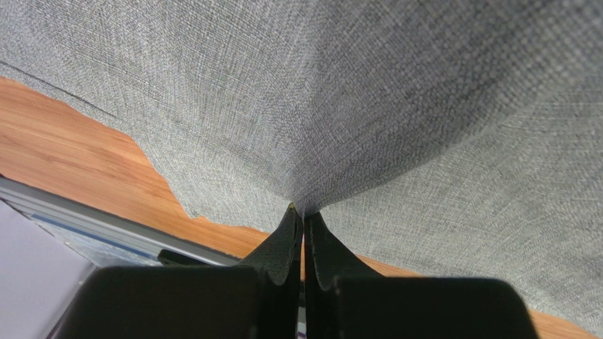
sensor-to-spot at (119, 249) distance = 36.8 centimeters
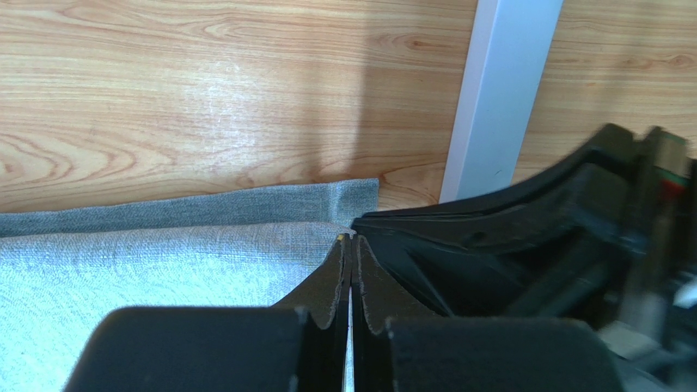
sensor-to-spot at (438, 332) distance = 3.2 centimeters
